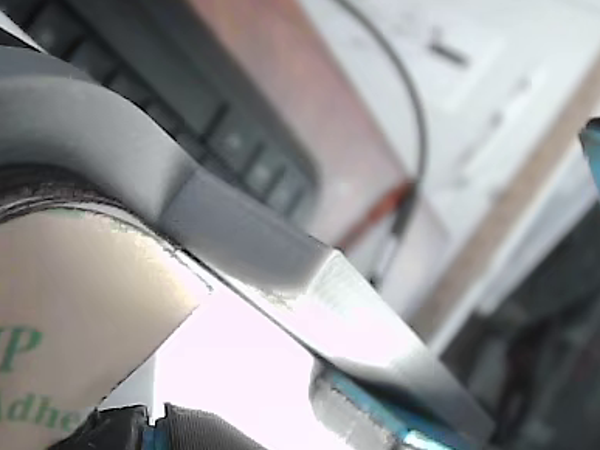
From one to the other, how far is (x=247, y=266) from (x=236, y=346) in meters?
0.025

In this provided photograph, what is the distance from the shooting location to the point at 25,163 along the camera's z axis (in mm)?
107

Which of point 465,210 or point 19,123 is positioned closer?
point 19,123

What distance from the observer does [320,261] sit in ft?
0.387

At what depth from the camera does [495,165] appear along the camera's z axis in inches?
79.64

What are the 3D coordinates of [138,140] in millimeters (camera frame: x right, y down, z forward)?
(-18, -9, 118)

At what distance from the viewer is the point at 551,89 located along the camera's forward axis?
2.050 m

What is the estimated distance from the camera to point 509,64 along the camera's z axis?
6.729 feet

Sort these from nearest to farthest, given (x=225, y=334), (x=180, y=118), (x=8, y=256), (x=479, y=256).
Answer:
(x=8, y=256) < (x=225, y=334) < (x=180, y=118) < (x=479, y=256)

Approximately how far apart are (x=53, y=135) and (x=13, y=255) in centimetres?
1.4

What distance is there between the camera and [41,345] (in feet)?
0.361

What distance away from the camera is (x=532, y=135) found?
2.031 metres

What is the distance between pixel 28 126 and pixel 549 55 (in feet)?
6.738

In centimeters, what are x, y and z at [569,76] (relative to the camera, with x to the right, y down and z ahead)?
(54.1, -29.5, 205.6)

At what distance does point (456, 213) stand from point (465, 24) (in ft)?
1.238

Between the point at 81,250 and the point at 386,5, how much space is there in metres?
1.991

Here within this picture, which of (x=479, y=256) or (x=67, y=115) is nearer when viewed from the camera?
(x=67, y=115)

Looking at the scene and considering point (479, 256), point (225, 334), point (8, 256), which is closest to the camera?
point (8, 256)

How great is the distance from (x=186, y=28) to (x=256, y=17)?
2.93 inches

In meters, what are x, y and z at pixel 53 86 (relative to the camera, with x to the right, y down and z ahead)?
(-0.025, -0.014, 0.105)

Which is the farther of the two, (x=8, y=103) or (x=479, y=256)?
(x=479, y=256)

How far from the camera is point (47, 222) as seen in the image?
0.337 ft

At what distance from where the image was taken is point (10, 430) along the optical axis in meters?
0.113
